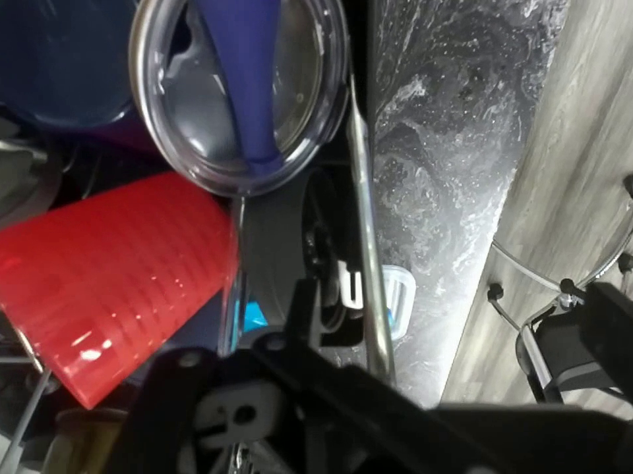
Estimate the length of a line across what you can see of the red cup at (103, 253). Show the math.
Actual size ≈ 6.4 cm
Edge pixels: (62, 207), (175, 332)
Size in pixels = √((175 - 62)² + (332 - 207)²) = 169 px
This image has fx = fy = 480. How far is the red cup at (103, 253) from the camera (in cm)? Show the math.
Depth = focal length · actual size / size in pixels = 480 · 6.4 / 169 = 18.2 cm
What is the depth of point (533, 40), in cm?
32.7
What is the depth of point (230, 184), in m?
0.179
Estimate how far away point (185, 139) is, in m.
0.158
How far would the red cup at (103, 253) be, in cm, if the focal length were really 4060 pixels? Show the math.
Depth = focal length · actual size / size in pixels = 4060 · 6.4 / 169 = 153.8 cm
